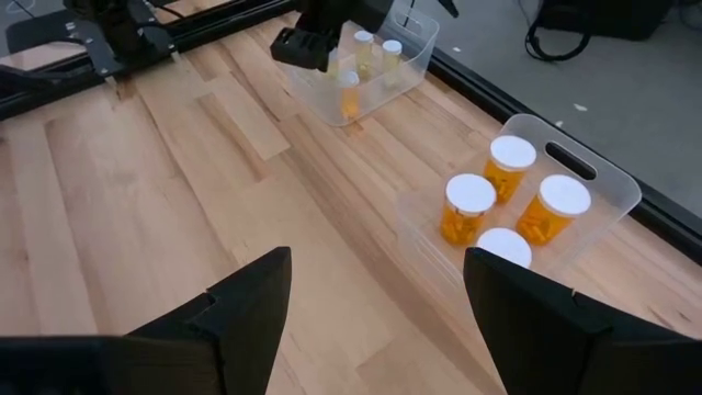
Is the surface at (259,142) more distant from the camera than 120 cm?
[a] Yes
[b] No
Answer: [b]
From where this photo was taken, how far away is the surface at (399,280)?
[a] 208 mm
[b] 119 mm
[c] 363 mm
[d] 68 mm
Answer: [c]
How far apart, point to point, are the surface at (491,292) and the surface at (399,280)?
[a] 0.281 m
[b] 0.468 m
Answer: [a]
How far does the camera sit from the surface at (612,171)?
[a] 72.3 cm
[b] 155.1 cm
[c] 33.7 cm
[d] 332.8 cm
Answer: [c]
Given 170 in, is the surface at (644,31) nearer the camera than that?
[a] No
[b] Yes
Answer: [b]
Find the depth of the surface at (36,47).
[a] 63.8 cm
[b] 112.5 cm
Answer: [a]
